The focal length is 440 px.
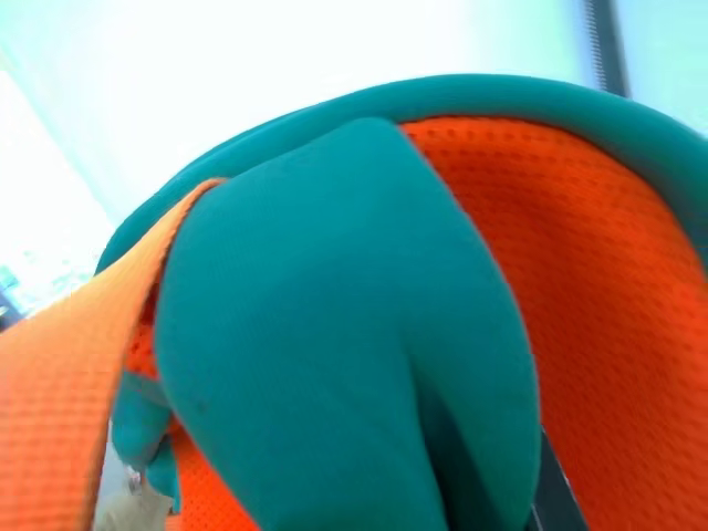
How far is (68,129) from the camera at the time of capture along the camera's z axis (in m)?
0.822

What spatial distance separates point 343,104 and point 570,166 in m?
0.038

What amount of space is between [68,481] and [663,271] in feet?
0.289

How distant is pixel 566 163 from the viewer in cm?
7.0

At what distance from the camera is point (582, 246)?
0.074 meters

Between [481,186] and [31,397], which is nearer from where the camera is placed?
[31,397]

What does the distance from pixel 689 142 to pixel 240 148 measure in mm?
74

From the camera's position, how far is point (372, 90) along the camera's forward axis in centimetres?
7.3

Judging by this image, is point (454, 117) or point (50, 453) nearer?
point (50, 453)

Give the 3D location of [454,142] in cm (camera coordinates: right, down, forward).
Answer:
(1.7, -2.0, 7.0)

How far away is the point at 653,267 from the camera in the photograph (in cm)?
7.2

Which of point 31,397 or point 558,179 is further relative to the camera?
point 558,179

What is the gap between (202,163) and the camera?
8.5 cm

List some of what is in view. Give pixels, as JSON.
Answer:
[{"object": "teal carry handle", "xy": [344, 333]}]

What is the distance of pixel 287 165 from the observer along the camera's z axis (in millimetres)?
68

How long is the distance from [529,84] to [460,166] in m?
0.016

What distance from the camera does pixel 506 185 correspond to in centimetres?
7.2

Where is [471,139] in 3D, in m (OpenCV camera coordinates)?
(0.020, -0.020, 0.070)
